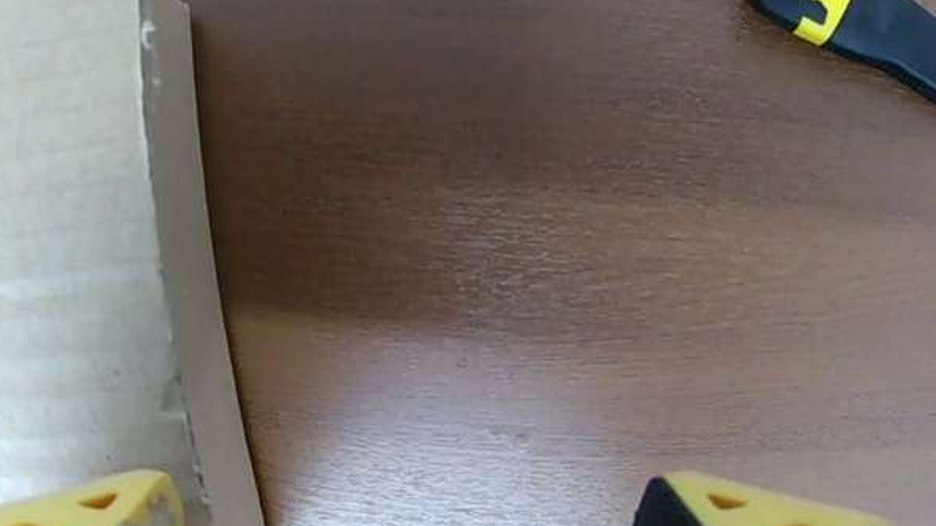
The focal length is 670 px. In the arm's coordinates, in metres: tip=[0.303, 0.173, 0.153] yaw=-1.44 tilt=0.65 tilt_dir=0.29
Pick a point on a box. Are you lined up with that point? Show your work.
Box: at (43, 345)
Spot straight below the gripper: (477, 372)
Error right in the image ≈ -0.063 m
Error up in the image ≈ 0.020 m
Image right, in the arm's axes = (cos(yaw), sin(yaw)) = (cos(-1.44), sin(-1.44)) = (0.130, -0.991)
Image up, in the arm's axes = (-sin(yaw), cos(yaw)) = (0.991, 0.130)
Move = error right * image right + error up * image up = -0.063 * (0.130, -0.991) + 0.020 * (0.991, 0.130) = (0.012, 0.065) m
New position = tip + move = (0.303, 0.173) + (0.012, 0.065) = (0.315, 0.238) m
Length of the move = sqrt(0.012^2 + 0.065^2) = 0.066 m
Lined up (within 0.02 m)? 0.066 >= 0.02, so no
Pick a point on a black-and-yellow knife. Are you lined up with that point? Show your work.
Black-and-yellow knife: at (845, 10)
Spot straight below the gripper: (477, 372)
Error right in the image ≈ 0.147 m
Error up in the image ≈ 0.127 m
Image right, in the arm's axes = (cos(yaw), sin(yaw)) = (cos(-1.44), sin(-1.44)) = (0.130, -0.991)
Image up, in the arm's axes = (-sin(yaw), cos(yaw)) = (0.991, 0.130)
Move = error right * image right + error up * image up = 0.147 * (0.130, -0.991) + 0.127 * (0.991, 0.130) = (0.145, -0.129) m
New position = tip + move = (0.303, 0.173) + (0.145, -0.129) = (0.448, 0.044) m
Length of the move = sqrt(0.145^2 + (-0.129)^2) = 0.194 m
Lined up (within 0.02 m)? 0.194 >= 0.02, so no
